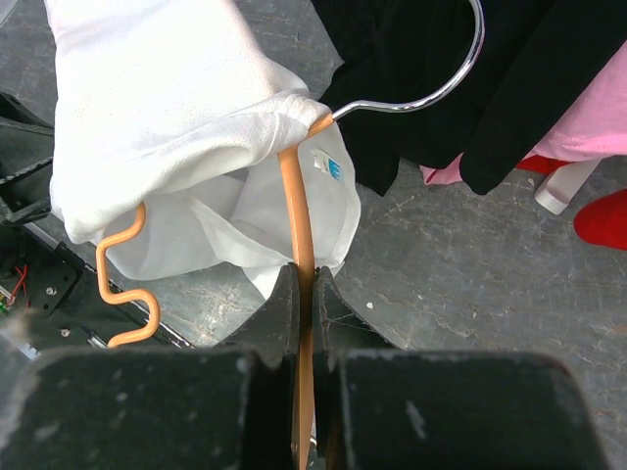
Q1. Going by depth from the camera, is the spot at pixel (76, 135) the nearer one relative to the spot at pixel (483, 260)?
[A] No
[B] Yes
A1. B

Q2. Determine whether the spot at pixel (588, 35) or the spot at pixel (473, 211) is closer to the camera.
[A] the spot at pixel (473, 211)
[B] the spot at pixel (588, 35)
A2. B

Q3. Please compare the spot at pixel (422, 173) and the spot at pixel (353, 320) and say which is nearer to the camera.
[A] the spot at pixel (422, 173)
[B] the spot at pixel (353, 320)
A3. B

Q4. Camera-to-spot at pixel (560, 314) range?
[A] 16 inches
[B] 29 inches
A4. A

